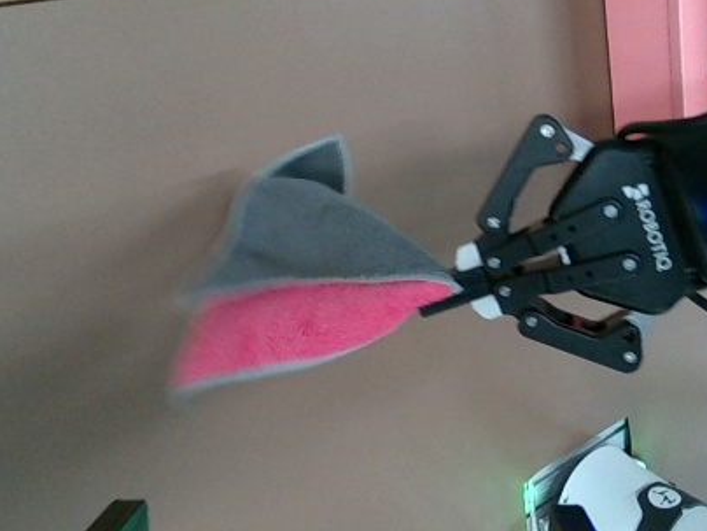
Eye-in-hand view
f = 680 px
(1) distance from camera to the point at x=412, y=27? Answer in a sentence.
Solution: The point at x=412, y=27 appears at a camera distance of 61.9 cm.
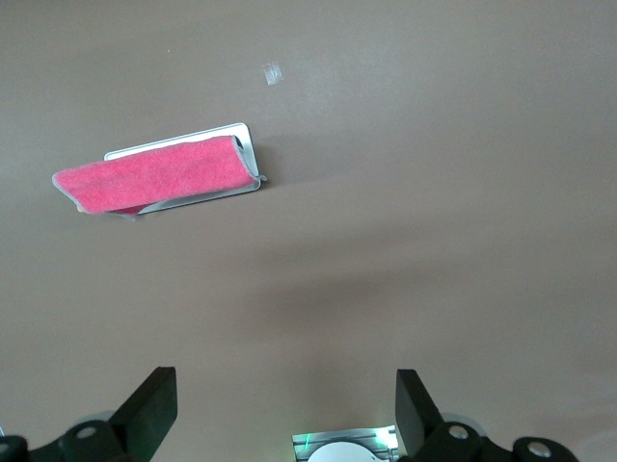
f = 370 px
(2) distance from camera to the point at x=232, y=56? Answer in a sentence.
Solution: The point at x=232, y=56 appears at a camera distance of 55.6 cm.
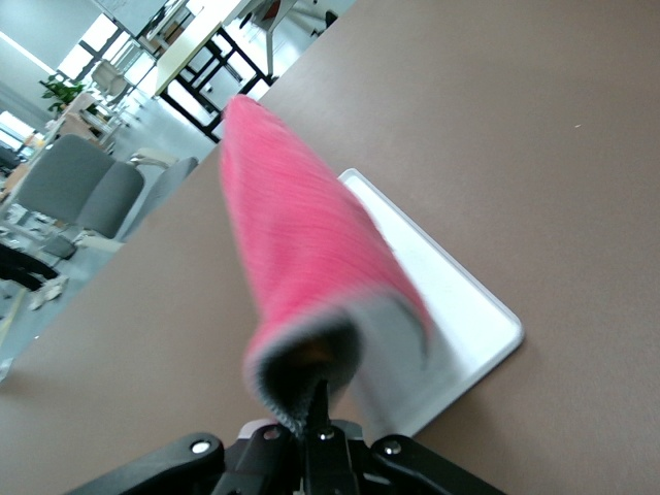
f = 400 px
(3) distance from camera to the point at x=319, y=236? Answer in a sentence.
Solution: The point at x=319, y=236 appears at a camera distance of 15.4 cm.
